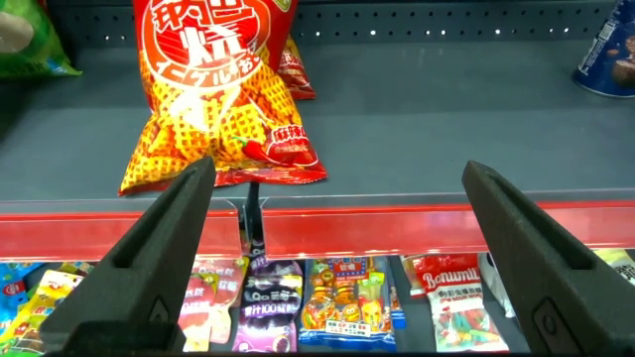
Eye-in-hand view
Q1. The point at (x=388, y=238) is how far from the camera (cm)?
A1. 20.0

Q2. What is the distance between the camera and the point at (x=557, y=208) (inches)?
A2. 7.8

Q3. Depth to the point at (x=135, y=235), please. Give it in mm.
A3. 83

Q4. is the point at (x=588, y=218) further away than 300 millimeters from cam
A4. no

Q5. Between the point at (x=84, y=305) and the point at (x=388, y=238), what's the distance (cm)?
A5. 16.3

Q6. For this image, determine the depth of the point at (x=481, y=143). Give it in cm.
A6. 26.3

